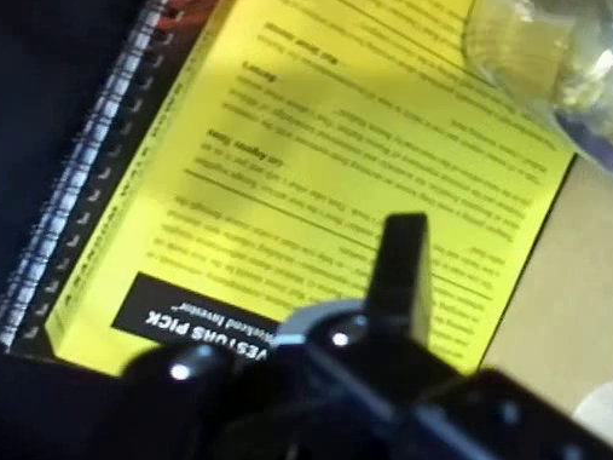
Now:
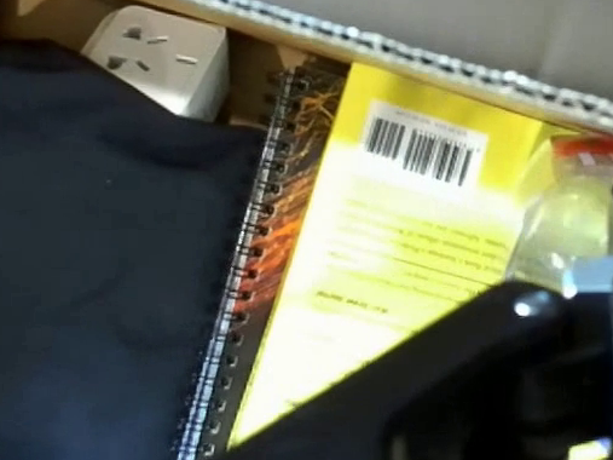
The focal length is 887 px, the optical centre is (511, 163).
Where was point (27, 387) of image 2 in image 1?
out of view
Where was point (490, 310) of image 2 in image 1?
on the gripper
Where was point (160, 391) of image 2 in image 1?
[60, 97]
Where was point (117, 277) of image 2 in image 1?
out of view
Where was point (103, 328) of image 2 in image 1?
out of view
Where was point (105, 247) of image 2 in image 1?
out of view
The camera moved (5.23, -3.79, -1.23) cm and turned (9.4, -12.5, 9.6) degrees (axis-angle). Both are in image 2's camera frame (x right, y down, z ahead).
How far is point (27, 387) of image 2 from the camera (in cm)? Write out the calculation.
In image 1: out of view, so can't triangulate
Estimated depth ≈ 34.6 cm
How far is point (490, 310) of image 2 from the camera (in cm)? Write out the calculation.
In image 1: it moves with the camera, so can't triangulate
Estimated depth ≈ 11.9 cm
